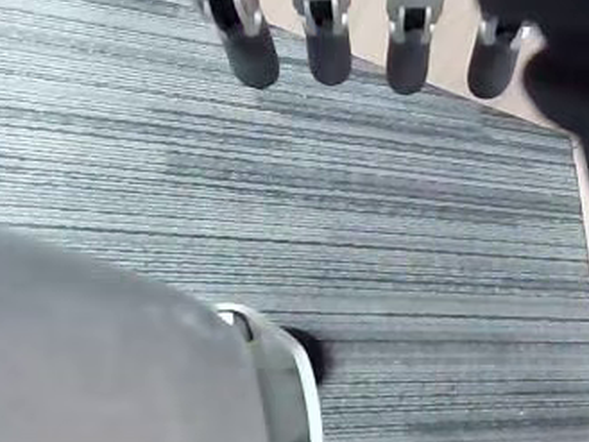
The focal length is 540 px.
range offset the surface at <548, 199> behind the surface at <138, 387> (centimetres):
45.4
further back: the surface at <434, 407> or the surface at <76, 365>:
surface at <434, 407>
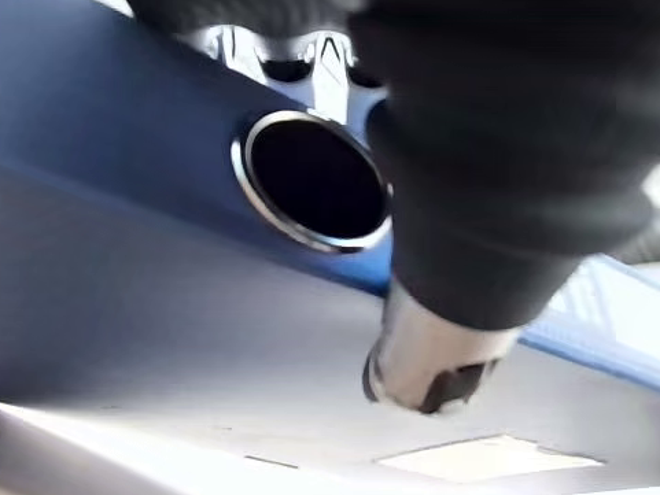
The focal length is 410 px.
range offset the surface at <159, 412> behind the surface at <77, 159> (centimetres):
15.4
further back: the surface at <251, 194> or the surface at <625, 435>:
surface at <625, 435>
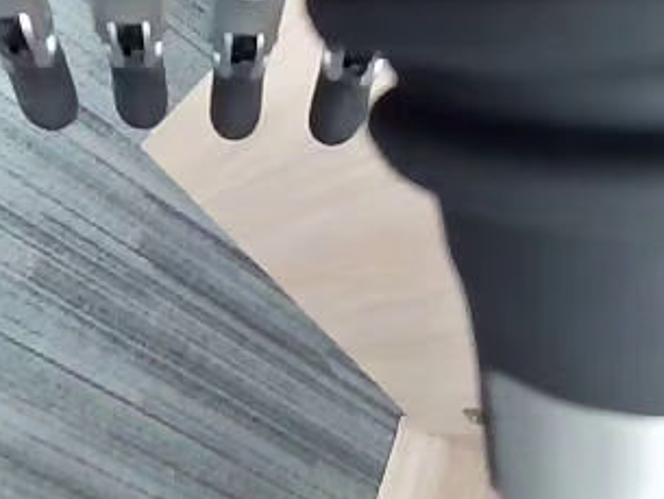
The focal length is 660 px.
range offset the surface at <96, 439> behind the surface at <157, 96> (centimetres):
39.3
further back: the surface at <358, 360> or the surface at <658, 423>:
surface at <358, 360>
